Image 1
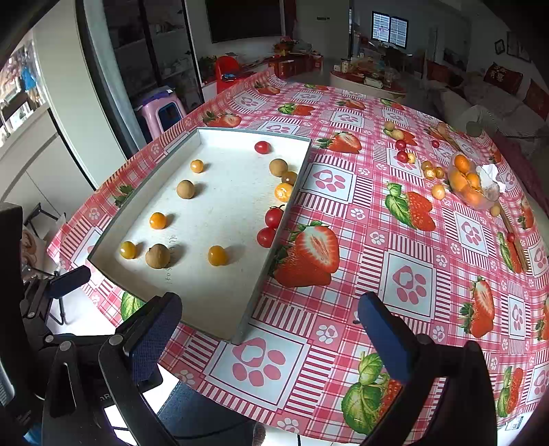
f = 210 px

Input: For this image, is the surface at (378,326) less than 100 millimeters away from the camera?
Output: yes
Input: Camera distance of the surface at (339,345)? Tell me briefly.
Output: 164 millimeters.
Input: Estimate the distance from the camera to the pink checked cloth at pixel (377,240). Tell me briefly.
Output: Somewhere near 224 millimeters.
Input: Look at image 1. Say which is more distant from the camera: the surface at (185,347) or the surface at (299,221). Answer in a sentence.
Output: The surface at (299,221) is the more distant one.
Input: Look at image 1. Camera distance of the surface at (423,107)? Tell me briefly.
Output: 1873 millimeters from the camera.
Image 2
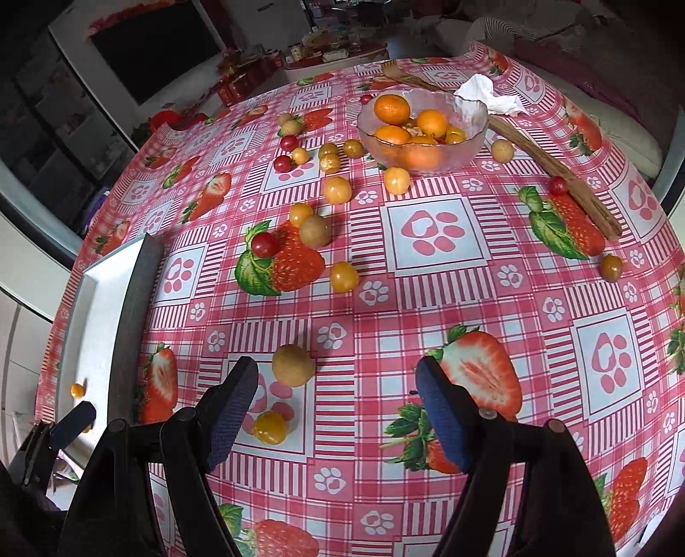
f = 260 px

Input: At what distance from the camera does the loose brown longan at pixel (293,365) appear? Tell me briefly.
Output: Estimated at 148 millimeters.
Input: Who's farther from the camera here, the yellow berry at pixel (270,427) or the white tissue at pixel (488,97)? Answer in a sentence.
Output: I think the white tissue.
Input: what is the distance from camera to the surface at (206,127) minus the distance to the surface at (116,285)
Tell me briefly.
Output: Roughly 198 millimeters farther from the camera.
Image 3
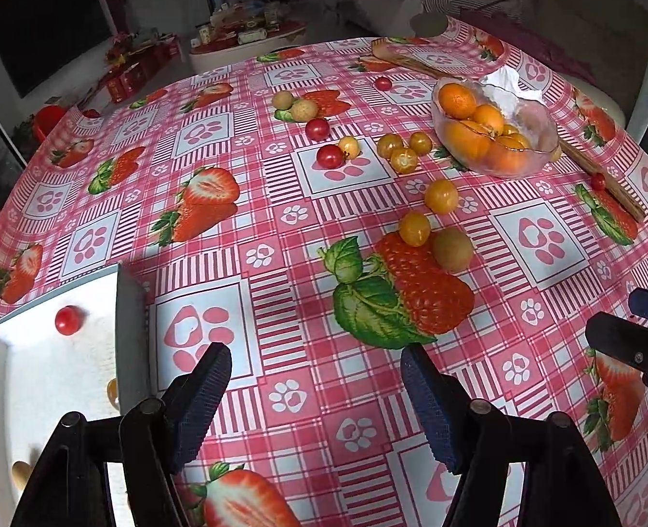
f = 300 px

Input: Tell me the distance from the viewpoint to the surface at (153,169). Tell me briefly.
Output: Roughly 274 millimeters.
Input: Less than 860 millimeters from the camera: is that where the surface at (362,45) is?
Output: yes
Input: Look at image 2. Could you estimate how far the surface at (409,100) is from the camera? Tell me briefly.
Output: Depth: 219 millimeters.
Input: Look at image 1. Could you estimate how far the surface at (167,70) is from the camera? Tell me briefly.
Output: Depth: 1260 millimeters.
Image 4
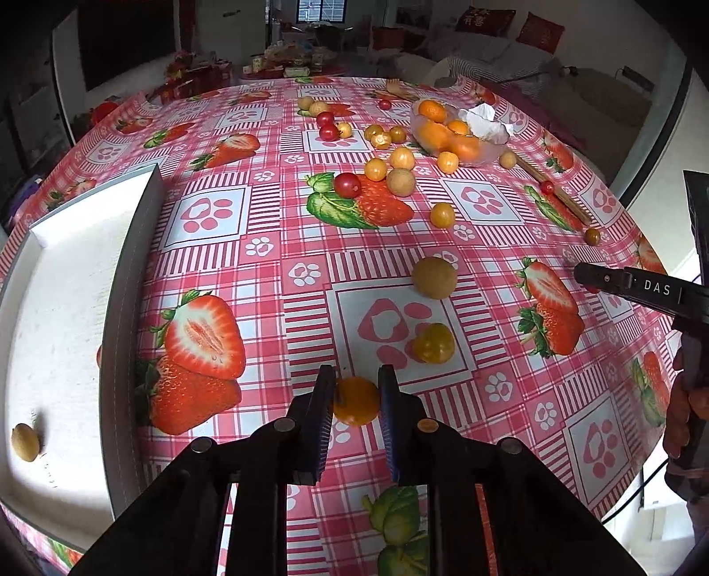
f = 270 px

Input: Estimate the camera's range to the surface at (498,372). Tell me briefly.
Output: Depth: 144 millimeters.
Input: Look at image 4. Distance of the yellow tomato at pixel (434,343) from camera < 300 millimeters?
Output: yes
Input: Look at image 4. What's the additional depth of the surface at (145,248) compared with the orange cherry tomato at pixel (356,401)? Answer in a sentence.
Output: The gap is 35 millimeters.
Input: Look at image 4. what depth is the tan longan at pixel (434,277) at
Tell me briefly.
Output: 153 millimeters.
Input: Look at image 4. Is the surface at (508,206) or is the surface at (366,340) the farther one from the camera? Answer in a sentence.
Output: The surface at (508,206) is further.
